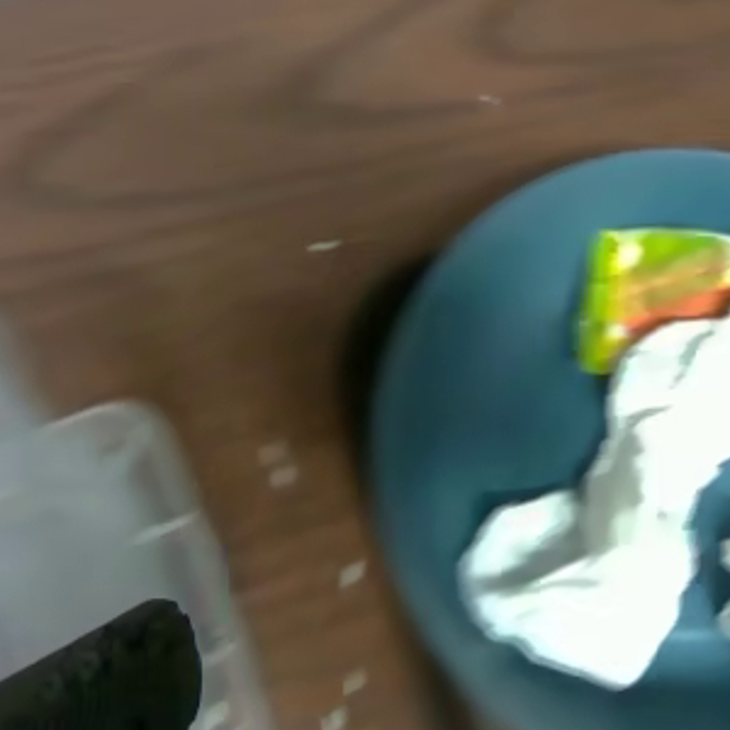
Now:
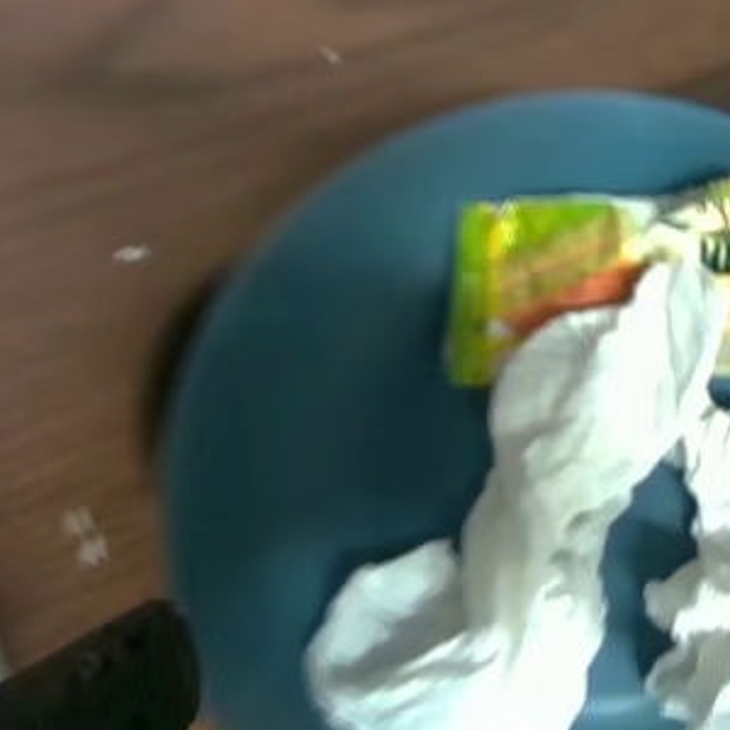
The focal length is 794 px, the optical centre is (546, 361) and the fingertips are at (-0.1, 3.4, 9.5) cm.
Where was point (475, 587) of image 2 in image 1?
[592, 526]
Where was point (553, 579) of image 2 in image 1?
[653, 526]
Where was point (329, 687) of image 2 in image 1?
[476, 592]
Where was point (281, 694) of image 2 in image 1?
[442, 592]
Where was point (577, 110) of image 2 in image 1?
[695, 164]
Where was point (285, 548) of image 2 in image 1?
[446, 485]
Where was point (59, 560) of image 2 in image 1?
[259, 480]
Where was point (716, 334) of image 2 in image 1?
out of view
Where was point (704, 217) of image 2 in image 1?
out of view
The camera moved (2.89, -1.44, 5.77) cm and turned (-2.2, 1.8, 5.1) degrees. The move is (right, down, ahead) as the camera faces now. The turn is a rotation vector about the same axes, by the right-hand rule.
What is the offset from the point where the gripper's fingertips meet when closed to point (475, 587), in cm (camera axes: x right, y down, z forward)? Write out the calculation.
In image 1: (592, 526)
Lens distortion: small
With the camera's turn undone = (592, 526) rotated by (2.2, -1.8, -5.1) degrees = (580, 491)
Disparity in x = 580 - 475 = 105 px
Pixels from centre = 580 - 546 = 34 px
Depth = (focal length · move right - pixels from centre · move ahead) / disparity = (794 · 2.89 - 34 · 5.77) / 105 = (2294.66 - 196.18) / 105 = 2098.48 / 105 = 20.0 cm
Right of the camera = (x - centre x) · depth / focal length = (475 - 546) · 20.0 / 794 = -1.8 cm
Down from the camera = (y - centre y) · depth / focal length = (587 - 361) · 20.0 / 794 = 5.7 cm
Offset = (right, down, depth) - fingertips = (-1.8, 5.7, 20.0) - (-0.1, 3.4, 9.5) = (-1.7, 2.3, 10.5) cm
Is that point where the fingertips would close? no
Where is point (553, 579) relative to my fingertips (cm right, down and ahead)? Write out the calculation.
In image 1: (653, 526)
Lens distortion: small
With the camera's turn undone = (653, 526) rotated by (2.2, -1.8, -5.1) degrees = (640, 485)
Disparity in y = 485 - 579 = -94 px
Pixels from centre = 485 - 361 = 124 px
Depth = (focal length · move down - pixels from centre · move ahead) / disparity = (794 · (-1.44) - 124 · 5.77) / (-94) = (-1143.36 - 715.48) / (-94) = -1858.84 / (-94) = 19.8 cm
Right of the camera = (x - centre x) · depth / focal length = (553 - 546) · 19.8 / 794 = 0.2 cm
Down from the camera = (y - centre y) · depth / focal length = (579 - 361) · 19.8 / 794 = 5.4 cm
Offset = (right, down, depth) - fingertips = (0.2, 5.4, 19.8) - (-0.1, 3.4, 9.5) = (0.3, 2.0, 10.3) cm
Is that point where the fingertips would close? no
